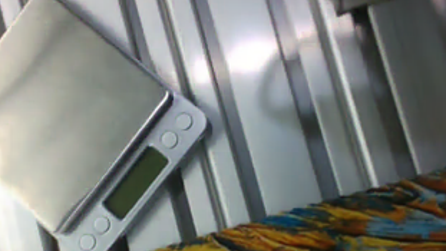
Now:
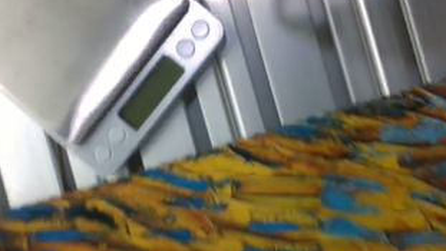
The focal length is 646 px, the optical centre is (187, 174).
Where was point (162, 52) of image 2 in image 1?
[147, 143]
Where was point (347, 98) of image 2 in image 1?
[335, 191]
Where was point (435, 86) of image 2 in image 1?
[425, 179]
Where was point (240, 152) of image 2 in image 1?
[224, 243]
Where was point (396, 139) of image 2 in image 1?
[385, 233]
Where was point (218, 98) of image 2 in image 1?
[204, 190]
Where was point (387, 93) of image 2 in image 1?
[376, 186]
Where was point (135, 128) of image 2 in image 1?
[120, 217]
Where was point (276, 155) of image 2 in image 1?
[260, 246]
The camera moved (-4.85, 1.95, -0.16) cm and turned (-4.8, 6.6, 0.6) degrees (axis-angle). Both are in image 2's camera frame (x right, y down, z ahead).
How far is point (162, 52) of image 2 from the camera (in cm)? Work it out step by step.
In image 1: (147, 143)
Lens distortion: small
Without the rotation = (147, 143) rotated by (4.8, -6.6, -0.6) degrees = (70, 88)
Parallax in x = 70 − 162 = -92 px
Pixels from centre = 70 − 187 = -117 px
Depth = (focal length × move right − pixels from centre × move ahead) / parallax = (646 × (-4.85) − (-117) × (-0.16)) / (-92) = (-3133.1 − 18.72) / (-92) = -3151.82 / (-92) = 34.3 cm
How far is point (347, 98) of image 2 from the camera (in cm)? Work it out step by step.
In image 1: (335, 191)
Lens distortion: small
Without the rotation = (335, 191) rotated by (4.8, -6.6, -0.6) degrees = (258, 136)
Parallax in x = 258 − 347 = -89 px
Pixels from centre = 258 − 187 = 71 px
Depth = (focal length × move right − pixels from centre × move ahead) / parallax = (646 × (-4.85) − 71 × (-0.16)) / (-89) = (-3133.1 − (-11.36)) / (-89) = -3121.74 / (-89) = 35.1 cm
